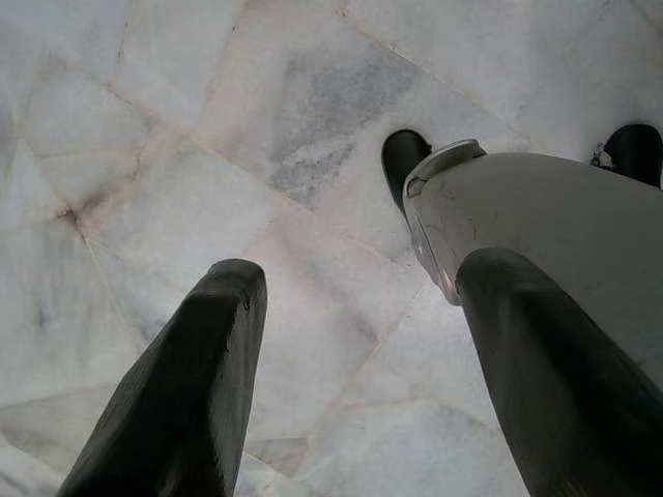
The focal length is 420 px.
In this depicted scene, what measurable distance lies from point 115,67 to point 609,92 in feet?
2.234

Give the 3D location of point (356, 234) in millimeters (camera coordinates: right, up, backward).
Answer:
(33, 21, -629)

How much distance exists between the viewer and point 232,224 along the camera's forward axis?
64.6 centimetres

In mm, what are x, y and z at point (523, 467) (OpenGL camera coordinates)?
(34, -40, -76)

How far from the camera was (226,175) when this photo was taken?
2.056 feet

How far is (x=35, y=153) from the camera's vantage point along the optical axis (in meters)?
0.652

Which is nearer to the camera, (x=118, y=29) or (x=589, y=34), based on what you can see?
(x=589, y=34)

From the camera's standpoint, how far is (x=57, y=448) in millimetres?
813

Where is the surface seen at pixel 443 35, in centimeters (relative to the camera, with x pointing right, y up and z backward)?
(14.4, 28.0, -54.9)

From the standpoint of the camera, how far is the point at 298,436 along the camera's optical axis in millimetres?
731

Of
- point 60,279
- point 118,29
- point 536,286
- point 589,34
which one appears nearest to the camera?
point 536,286

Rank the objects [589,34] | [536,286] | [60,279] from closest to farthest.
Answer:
[536,286] < [589,34] < [60,279]

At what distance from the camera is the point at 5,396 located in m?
0.794

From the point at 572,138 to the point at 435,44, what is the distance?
0.734 ft

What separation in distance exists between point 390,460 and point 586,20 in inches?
28.24

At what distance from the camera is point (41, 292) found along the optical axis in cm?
71.9

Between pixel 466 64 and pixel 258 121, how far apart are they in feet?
0.967

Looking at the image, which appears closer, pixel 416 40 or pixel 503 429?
pixel 503 429

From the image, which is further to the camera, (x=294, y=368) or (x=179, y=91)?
(x=294, y=368)

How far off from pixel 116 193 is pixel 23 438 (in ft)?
1.813

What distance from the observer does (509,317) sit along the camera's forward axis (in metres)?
0.077

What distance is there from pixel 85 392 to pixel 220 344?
0.864 m

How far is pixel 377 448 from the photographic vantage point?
717 mm
